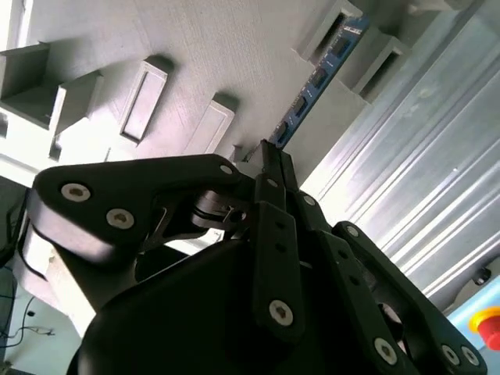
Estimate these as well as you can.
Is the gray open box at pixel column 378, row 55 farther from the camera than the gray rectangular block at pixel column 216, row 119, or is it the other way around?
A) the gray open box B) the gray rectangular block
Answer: B)
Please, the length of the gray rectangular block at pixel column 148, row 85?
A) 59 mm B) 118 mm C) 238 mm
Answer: A)
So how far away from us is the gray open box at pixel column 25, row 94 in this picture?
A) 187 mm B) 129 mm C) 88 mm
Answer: A)
